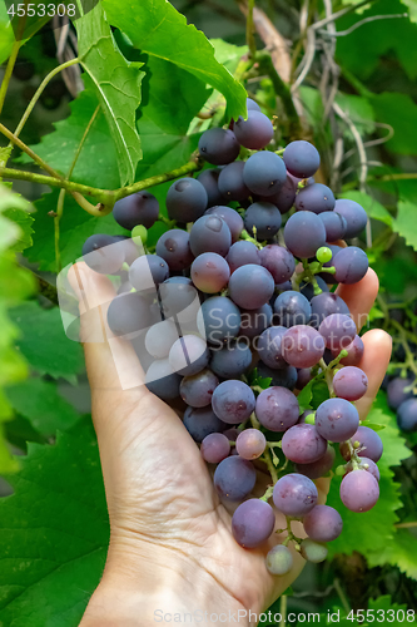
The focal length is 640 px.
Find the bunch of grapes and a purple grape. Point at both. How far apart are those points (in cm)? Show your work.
Bunch of grapes: pixel (252, 329), depth ≈ 23.4 cm
Purple grape: pixel (253, 523), depth ≈ 22.1 cm
Difference across the image ≈ 6.6 cm
Depth difference = 23.4 - 22.1 = 1.3 cm
Straight-line distance = sqrt(difference across the image^2 + depth difference^2) = sqrt(6.6^2 + 1.3^2) = 6.7 cm
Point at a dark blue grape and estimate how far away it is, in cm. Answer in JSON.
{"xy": [137, 211], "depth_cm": 24.7}
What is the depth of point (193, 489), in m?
0.250
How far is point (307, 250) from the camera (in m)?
0.237
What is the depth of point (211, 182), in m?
0.254
